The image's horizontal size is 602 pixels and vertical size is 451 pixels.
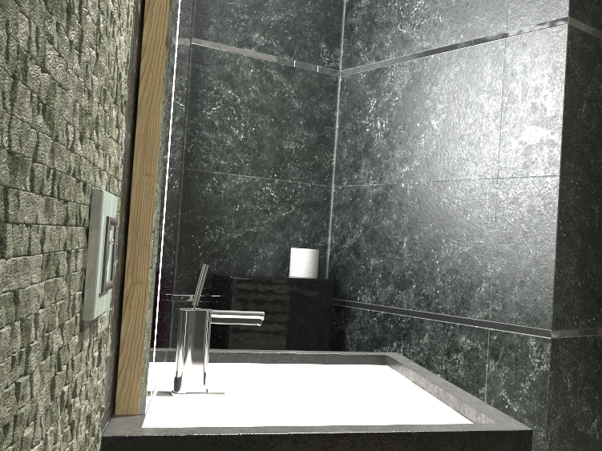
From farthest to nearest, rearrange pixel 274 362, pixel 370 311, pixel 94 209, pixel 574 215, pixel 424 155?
pixel 370 311 > pixel 424 155 > pixel 574 215 > pixel 274 362 > pixel 94 209

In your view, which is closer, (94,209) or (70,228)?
(70,228)

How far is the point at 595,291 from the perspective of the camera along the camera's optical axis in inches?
98.9

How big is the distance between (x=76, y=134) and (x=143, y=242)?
476 millimetres

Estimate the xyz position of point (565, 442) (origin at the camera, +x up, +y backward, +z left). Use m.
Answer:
(-0.79, -2.41, -0.95)

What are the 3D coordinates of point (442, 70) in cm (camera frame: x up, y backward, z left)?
(65, -290, -59)

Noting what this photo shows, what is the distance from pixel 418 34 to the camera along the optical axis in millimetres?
3046

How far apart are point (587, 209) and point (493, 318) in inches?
21.4

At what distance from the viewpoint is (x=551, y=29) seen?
245cm

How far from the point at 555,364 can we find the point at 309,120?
1688 mm

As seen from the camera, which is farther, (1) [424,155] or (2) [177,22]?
(1) [424,155]

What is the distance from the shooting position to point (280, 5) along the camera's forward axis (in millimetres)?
3368

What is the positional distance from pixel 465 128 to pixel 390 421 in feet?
4.79

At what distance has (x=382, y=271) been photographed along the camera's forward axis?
313cm

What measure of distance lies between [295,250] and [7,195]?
2811 mm

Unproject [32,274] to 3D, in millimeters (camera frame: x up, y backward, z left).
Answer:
(-33, -509, 178)

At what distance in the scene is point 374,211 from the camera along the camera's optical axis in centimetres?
321

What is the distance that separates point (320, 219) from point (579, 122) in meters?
1.41

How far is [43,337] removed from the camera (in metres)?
0.56

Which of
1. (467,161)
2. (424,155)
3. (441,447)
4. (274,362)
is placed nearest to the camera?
(441,447)

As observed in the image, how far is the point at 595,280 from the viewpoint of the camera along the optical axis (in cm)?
251

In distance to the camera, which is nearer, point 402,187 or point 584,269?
point 584,269

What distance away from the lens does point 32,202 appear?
0.49 meters
